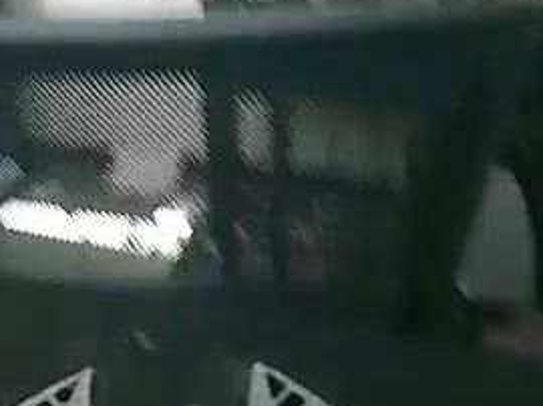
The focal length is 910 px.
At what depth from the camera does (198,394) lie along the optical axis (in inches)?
18.80

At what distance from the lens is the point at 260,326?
529 mm

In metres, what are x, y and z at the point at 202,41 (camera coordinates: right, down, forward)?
(-0.036, -0.085, 0.477)

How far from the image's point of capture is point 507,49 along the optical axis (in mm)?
459

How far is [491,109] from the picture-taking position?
481 millimetres

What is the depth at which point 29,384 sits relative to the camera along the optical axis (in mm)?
490

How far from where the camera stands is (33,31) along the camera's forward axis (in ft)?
1.603

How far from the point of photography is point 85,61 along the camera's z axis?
492 mm

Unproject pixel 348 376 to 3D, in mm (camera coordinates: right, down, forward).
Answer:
(41, 92, 486)

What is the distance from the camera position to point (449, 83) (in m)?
0.474

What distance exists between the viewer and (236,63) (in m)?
0.481
